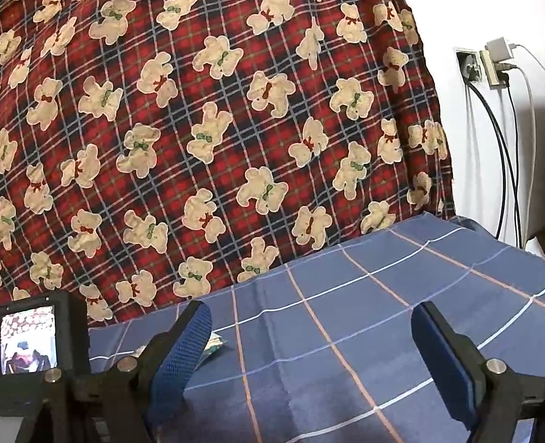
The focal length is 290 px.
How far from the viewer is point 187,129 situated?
0.389 m

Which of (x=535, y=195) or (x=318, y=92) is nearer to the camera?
(x=318, y=92)

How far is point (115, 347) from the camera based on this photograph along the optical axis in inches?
13.56

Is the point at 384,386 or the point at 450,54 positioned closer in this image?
the point at 384,386

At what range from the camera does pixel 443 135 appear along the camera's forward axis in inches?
16.93

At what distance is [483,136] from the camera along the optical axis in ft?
1.582

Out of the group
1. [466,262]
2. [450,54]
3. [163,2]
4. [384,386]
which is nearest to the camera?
[384,386]

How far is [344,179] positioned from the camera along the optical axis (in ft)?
1.461

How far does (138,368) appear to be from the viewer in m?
0.073

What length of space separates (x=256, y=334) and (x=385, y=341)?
14.0 cm

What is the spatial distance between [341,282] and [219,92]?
312mm

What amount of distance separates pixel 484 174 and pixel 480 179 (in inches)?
0.72

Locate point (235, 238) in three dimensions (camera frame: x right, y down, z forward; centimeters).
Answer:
(-5.7, 2.6, 43.9)

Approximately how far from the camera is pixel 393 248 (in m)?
0.395

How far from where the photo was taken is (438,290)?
0.270 meters

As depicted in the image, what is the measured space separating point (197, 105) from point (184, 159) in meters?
0.079

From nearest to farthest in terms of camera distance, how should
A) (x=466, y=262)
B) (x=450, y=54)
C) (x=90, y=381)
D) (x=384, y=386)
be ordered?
(x=90, y=381), (x=384, y=386), (x=466, y=262), (x=450, y=54)

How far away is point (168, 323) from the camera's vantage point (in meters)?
0.378

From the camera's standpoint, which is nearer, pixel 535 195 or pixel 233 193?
pixel 233 193

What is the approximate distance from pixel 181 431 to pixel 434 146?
52.4cm

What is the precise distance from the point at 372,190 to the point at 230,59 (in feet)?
1.009

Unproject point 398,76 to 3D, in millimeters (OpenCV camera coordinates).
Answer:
(196, -237, 396)

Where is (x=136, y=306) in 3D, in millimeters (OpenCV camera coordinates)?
(-230, 138, 431)
